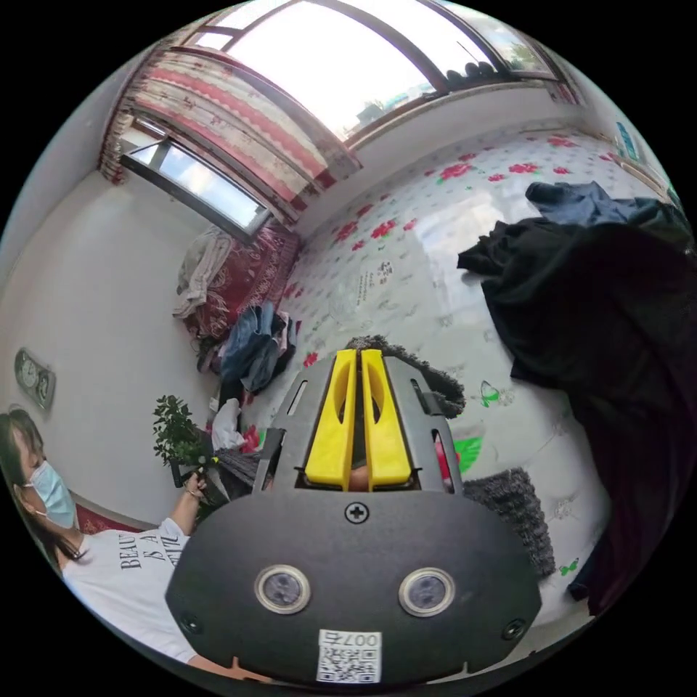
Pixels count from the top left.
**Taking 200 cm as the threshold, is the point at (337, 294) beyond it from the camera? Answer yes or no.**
no

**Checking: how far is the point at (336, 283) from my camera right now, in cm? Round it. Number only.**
109

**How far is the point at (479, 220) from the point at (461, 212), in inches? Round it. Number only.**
5

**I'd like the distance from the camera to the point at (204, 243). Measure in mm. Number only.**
1341

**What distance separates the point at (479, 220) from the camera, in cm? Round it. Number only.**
61

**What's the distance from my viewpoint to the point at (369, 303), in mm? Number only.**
824

